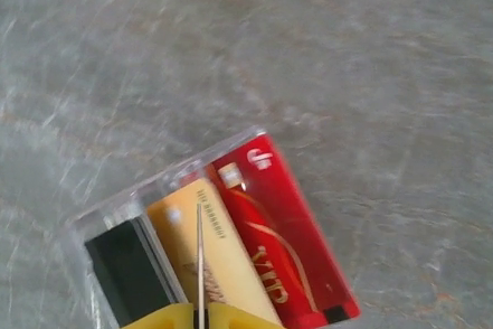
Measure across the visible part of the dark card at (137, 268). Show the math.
True size ≈ 3.4 cm
Endpoints: (101, 285), (165, 256)
Size in the image = sqrt((165 - 101)^2 + (285 - 256)^2) = 70 px
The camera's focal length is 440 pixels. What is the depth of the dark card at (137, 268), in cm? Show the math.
Depth = focal length * true size / size in the image = 440 * 3.4 / 70 = 21.4 cm
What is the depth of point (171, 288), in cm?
19.9
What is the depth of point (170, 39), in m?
0.275
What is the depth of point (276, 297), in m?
0.212
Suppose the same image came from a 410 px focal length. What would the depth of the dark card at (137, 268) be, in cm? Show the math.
Depth = focal length * true size / size in the image = 410 * 3.4 / 70 = 19.9 cm
